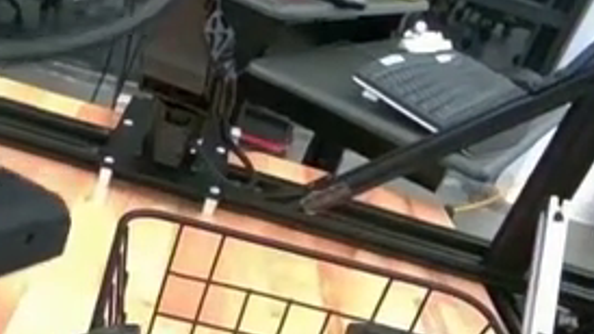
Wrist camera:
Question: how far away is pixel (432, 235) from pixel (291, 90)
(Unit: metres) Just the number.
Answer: 0.320

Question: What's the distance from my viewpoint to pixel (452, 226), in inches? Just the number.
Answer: 34.3

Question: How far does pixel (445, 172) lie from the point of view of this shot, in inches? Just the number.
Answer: 36.6

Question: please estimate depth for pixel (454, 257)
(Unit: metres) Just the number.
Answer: 0.792

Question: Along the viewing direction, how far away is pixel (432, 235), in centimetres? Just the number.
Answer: 81.9

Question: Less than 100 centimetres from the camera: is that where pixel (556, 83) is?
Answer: yes

